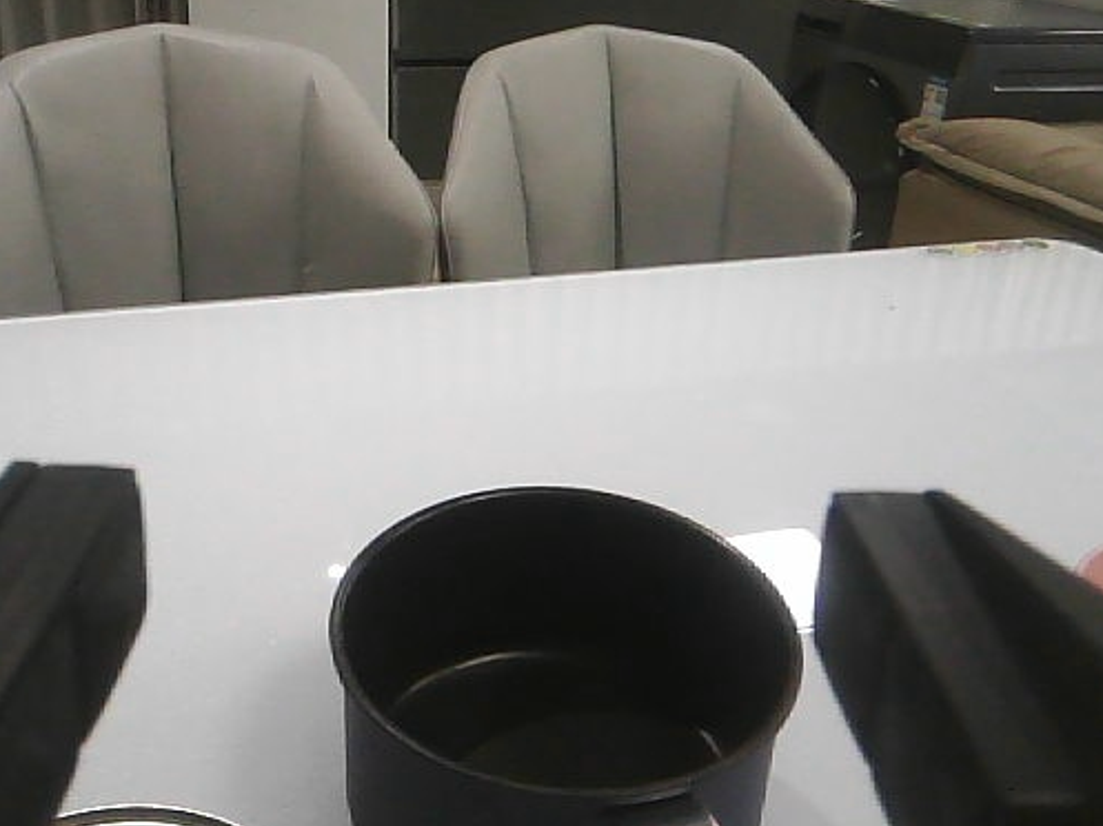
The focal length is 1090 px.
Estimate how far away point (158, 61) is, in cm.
114.3
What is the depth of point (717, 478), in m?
0.663
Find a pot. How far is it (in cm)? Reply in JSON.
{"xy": [571, 669], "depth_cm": 48.7}
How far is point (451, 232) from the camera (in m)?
1.127
